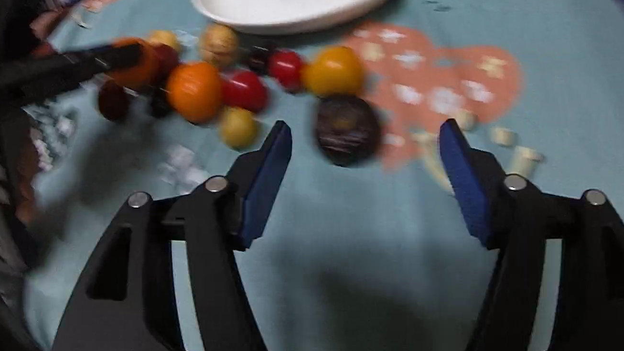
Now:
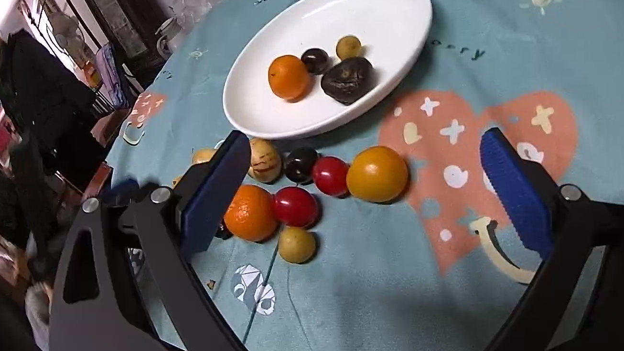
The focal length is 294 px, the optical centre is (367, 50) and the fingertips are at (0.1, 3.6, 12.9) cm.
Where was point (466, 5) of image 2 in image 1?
out of view
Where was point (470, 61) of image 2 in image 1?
[436, 12]
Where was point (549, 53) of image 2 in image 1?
[508, 23]
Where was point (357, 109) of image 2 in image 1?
[324, 22]
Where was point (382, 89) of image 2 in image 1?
[351, 12]
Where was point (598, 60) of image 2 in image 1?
[549, 41]
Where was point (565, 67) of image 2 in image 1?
[520, 37]
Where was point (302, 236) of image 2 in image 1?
[246, 122]
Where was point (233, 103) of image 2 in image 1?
out of view
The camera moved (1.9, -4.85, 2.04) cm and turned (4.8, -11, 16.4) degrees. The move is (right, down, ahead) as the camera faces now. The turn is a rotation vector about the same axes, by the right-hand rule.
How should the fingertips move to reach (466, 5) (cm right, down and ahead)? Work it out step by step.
Same point in image 1: out of view, so can't triangulate
Depth ~ 29.4 cm
Right of the camera ~ 10.4 cm
Down from the camera ~ -4.7 cm
From the fingertips = (right, down, depth) - fingertips = (10.4, -4.7, 29.4) - (0.1, 3.6, 12.9) = (10.3, -8.3, 16.5) cm
Between the fingers? no
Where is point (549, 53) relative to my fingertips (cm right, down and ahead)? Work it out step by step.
Same point in image 1: (508, 23)
Lens distortion: too large to triangulate
Depth ~ 19.9 cm
Right of the camera ~ 14.3 cm
Down from the camera ~ 0.2 cm
From the fingertips = (right, down, depth) - fingertips = (14.3, 0.2, 19.9) - (0.1, 3.6, 12.9) = (14.2, -3.4, 7.0) cm
Between the fingers? no
